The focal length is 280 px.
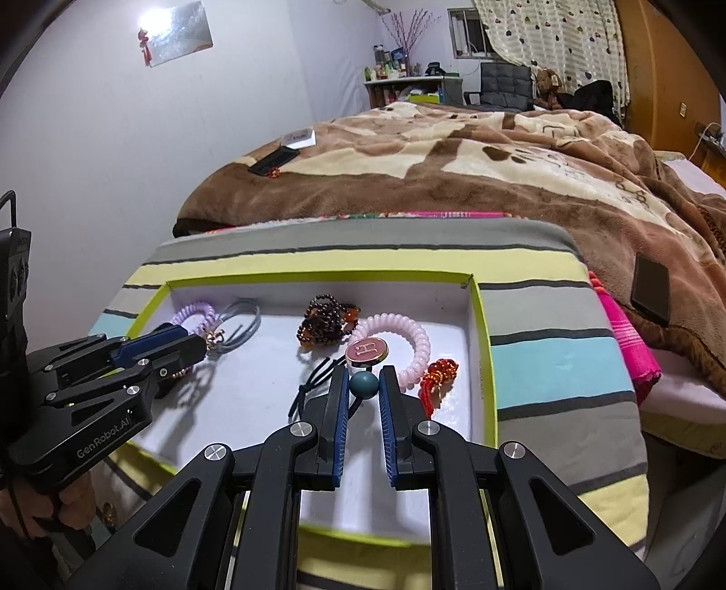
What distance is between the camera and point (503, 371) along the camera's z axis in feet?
0.48

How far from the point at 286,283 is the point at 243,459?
153 mm

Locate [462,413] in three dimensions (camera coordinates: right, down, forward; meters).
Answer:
(0.054, 0.059, 0.137)

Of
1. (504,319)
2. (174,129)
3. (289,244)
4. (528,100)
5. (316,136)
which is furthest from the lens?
(528,100)

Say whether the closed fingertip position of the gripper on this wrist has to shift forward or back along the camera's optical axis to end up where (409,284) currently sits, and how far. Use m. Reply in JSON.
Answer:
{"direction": "forward", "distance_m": 0.051}

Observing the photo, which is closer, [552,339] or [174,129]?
[552,339]

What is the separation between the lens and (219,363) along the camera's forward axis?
18.6 centimetres

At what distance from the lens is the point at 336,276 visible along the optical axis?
0.626ft

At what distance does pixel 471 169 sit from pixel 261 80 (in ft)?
5.06

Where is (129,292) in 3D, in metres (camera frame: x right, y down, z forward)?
(-0.337, -0.019, 0.301)

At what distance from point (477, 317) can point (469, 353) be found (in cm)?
2.4

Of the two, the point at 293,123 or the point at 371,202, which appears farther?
the point at 293,123

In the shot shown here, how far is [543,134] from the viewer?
727mm

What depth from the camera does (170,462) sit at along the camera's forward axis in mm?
130

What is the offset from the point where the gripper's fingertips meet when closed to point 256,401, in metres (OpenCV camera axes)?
(-0.068, 0.024, 0.031)

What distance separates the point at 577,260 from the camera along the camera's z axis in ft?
0.67

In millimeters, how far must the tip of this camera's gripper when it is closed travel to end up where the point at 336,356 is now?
49

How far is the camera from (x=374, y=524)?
0.10m

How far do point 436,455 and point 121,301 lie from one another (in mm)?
430

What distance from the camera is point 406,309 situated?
0.19m

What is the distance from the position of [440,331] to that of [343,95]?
7.606 feet

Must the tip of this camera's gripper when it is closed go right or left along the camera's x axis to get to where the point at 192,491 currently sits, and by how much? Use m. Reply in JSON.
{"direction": "left", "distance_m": 0.042}

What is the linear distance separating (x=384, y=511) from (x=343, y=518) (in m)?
0.02

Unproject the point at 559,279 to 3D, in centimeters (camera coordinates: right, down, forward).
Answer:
(16.2, -2.1, 18.7)

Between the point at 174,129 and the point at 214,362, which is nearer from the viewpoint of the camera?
the point at 214,362

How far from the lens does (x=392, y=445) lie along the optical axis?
0.227 ft

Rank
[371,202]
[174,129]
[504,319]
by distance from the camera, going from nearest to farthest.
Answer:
1. [504,319]
2. [371,202]
3. [174,129]
